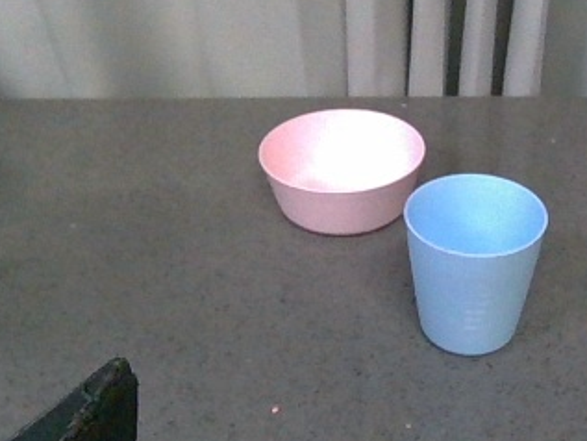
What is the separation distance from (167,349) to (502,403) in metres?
0.19

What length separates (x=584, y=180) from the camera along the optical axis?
562 mm

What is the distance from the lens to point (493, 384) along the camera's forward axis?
39.4 cm

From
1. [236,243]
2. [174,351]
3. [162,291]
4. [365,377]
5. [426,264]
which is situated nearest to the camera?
[426,264]

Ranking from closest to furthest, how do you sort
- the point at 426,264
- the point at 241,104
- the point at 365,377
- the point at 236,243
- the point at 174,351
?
the point at 426,264
the point at 365,377
the point at 174,351
the point at 236,243
the point at 241,104

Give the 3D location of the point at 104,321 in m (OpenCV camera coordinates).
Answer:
(-0.114, 0.062, 0.468)

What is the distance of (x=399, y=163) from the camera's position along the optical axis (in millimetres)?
556

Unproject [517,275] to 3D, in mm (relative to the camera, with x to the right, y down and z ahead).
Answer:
(117, 29, 376)

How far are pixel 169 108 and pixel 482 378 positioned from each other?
0.43 meters

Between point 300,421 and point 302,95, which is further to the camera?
point 302,95

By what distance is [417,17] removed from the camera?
65.3 centimetres

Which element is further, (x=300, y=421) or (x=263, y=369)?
(x=263, y=369)

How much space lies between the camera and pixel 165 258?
0.52 metres

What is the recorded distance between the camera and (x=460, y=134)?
2.091ft

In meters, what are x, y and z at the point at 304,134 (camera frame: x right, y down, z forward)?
(0.010, -0.068, 0.583)

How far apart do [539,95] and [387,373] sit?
0.40 meters

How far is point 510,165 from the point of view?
589mm

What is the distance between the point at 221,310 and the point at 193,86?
1.116ft

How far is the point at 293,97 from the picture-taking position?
0.73m

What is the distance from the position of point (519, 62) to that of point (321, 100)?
0.627 feet

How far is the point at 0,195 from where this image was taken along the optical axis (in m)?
0.61

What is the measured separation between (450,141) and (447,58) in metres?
0.11

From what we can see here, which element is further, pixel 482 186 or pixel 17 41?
pixel 17 41
